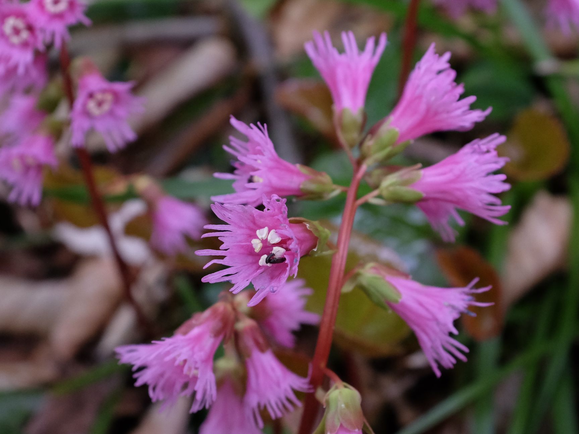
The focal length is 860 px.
Query: Any idea how wide the drooping flower at pixel column 256, row 247 is? (Unit: mm) Format: JSON
Result: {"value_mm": 18}
Query: Report the depth value at the red stem at pixel column 328, row 324. (Unit: mm) Format: JSON
Result: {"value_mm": 151}
